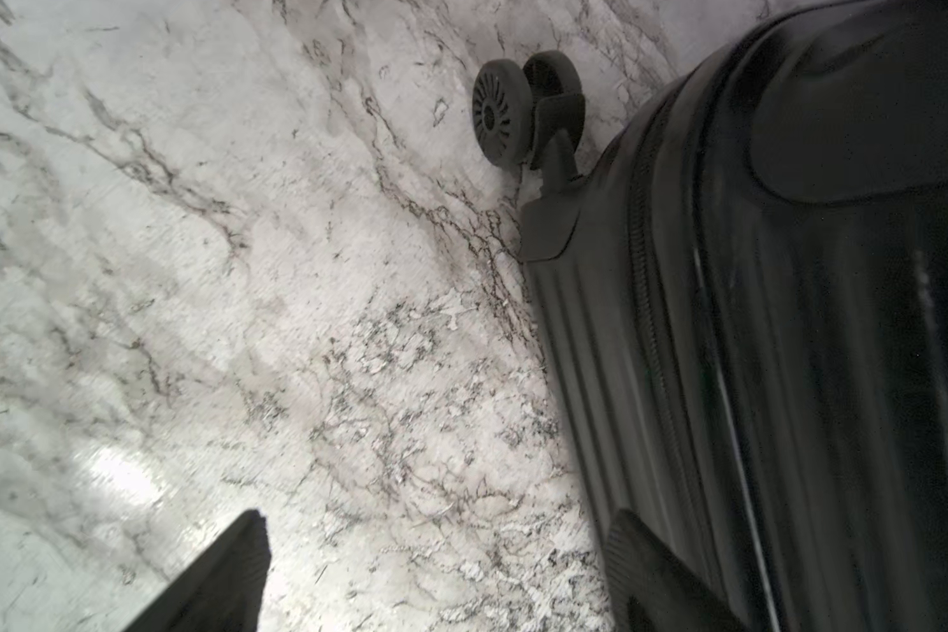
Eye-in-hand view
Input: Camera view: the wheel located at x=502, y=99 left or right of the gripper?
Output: In the photo, the wheel located at x=502, y=99 is found to the right of the gripper.
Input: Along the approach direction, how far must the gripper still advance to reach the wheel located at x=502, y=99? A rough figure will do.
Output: The fingertips would draw level with the wheel located at x=502, y=99 after a forward move of 7 inches.
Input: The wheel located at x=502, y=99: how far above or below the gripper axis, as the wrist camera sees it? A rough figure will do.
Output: In the gripper frame, the vertical correction needed to align with the wheel located at x=502, y=99 is 3 inches up.
